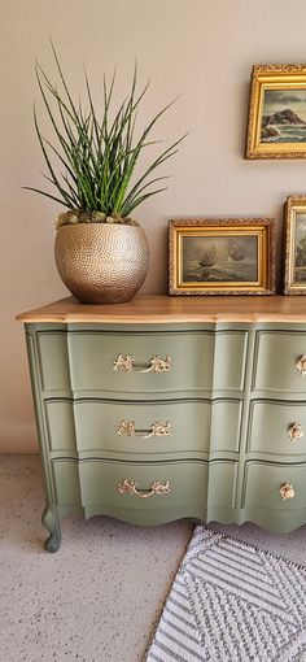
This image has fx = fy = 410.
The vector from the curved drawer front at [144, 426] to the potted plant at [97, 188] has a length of 27.4 in.
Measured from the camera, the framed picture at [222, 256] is 58.0 in away.
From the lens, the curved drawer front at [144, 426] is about 46.3 in away.
